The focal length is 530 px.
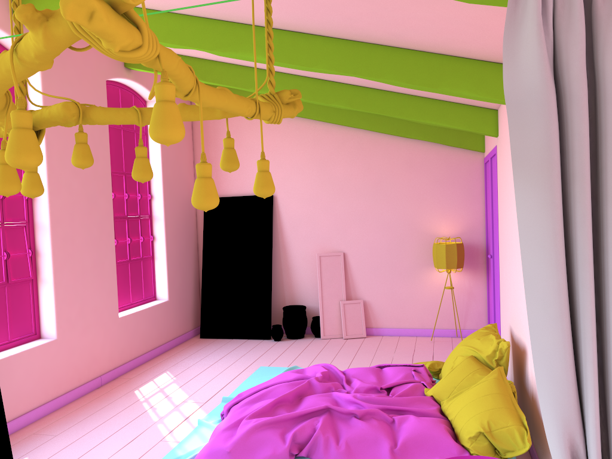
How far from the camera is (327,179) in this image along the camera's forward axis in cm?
810

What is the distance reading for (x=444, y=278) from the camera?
7.75 m

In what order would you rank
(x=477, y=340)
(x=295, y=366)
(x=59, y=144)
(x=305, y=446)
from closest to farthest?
1. (x=305, y=446)
2. (x=477, y=340)
3. (x=59, y=144)
4. (x=295, y=366)

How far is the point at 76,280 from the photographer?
5.76m

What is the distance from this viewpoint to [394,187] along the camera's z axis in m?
7.86

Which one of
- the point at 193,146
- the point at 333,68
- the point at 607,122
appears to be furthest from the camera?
the point at 193,146

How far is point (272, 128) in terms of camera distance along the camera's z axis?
27.1 ft

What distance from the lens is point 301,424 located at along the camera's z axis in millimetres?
3756

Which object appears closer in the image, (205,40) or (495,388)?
(495,388)

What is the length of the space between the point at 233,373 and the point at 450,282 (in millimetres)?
3260

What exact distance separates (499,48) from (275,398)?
306 centimetres

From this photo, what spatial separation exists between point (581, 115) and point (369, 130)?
6.21m

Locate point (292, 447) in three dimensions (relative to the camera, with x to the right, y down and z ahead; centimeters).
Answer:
(-9, 147, 368)

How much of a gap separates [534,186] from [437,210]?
5924 mm

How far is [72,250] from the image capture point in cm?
571

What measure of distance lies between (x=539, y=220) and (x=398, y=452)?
7.35 ft

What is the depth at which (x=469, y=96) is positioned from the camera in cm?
409

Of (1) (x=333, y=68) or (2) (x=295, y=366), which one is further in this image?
(2) (x=295, y=366)

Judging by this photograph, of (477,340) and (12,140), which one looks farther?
(477,340)

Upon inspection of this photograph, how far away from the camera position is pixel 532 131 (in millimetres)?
1891

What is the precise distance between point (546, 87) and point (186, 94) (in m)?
1.27

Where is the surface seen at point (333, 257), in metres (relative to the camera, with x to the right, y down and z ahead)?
(0.41, 0.34, 8.05)

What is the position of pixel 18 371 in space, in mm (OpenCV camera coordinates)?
(-2686, 1268, 4947)
